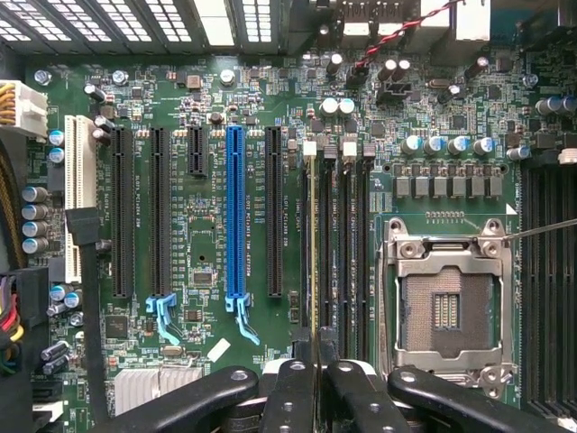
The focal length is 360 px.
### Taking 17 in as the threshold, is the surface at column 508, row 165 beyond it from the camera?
no

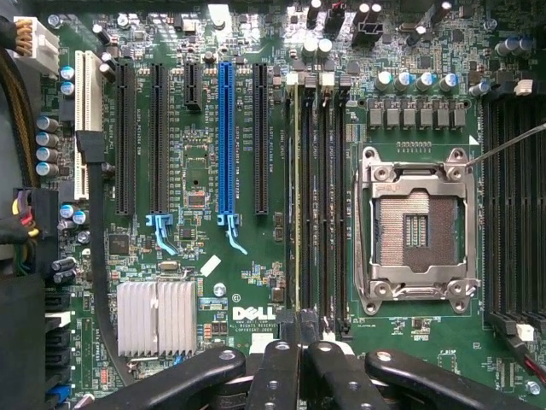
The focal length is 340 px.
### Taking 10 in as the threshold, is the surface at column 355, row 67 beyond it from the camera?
no

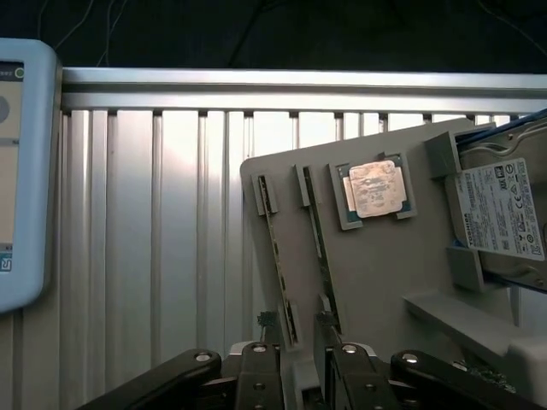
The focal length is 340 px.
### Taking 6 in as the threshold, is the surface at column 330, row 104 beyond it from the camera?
yes

